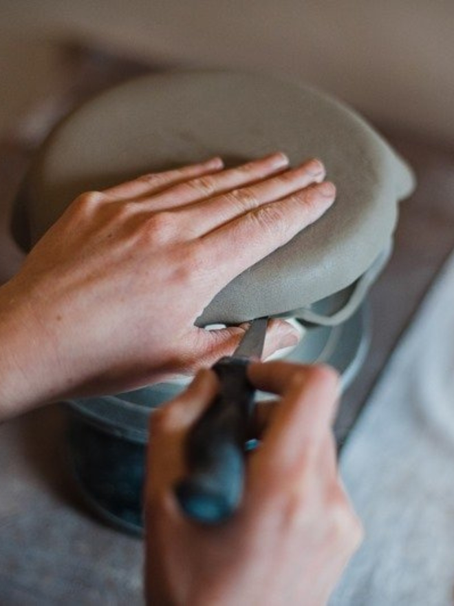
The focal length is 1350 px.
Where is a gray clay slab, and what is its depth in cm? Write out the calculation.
Pixel: (238, 138)
Opposite edges: (62, 124), (395, 215)
Apparent size = √((395 - 62)² + (215 - 124)²) = 345 px
True size ≈ 24.6 cm
Depth = focal length · true size / apparent size = 1350 · 24.6 / 345 = 96.3 cm
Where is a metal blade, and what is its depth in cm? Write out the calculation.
Pixel: (253, 339)
Opposite edges: (243, 357), (265, 317)
Apparent size = √((265 - 243)² + (357 - 317)²) = 46 px
True size ≈ 2.8 cm
Depth = focal length · true size / apparent size = 1350 · 2.8 / 46 = 82.2 cm
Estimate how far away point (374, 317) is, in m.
1.24
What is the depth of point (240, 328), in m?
0.88
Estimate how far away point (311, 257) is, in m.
0.88
